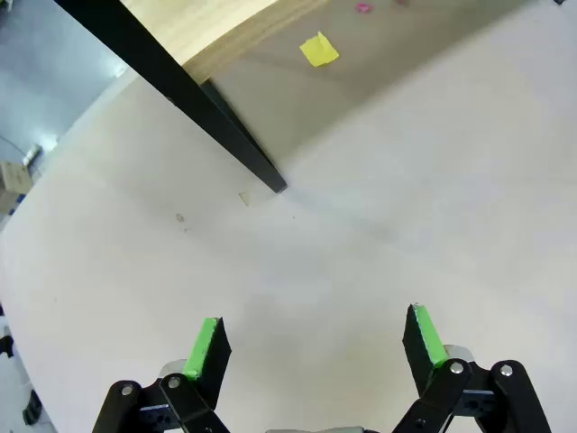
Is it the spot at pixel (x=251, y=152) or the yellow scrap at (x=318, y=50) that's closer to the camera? The spot at pixel (x=251, y=152).
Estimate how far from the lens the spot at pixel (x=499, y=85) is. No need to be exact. Approx. 23 centimeters.
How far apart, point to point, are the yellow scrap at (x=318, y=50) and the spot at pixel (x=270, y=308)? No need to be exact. Approx. 23 centimeters.
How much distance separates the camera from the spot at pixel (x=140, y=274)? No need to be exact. Approx. 27 centimeters.
